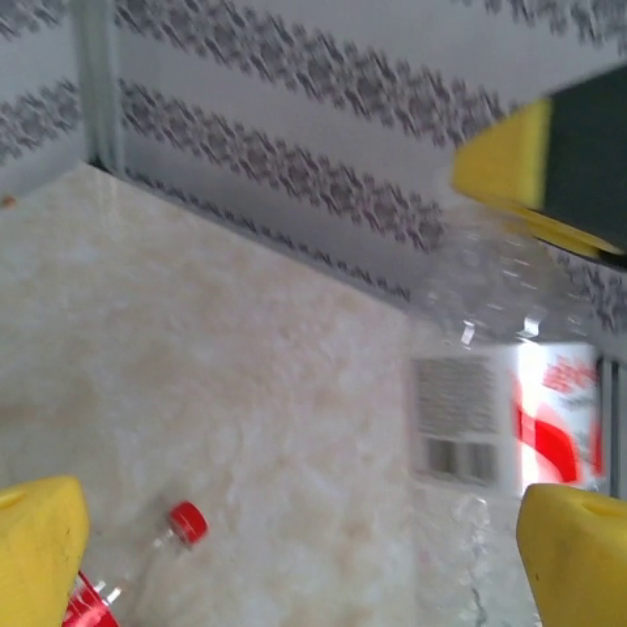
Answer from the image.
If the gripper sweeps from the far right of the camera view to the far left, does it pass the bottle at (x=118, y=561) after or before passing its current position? after
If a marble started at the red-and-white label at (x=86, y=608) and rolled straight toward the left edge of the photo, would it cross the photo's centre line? no
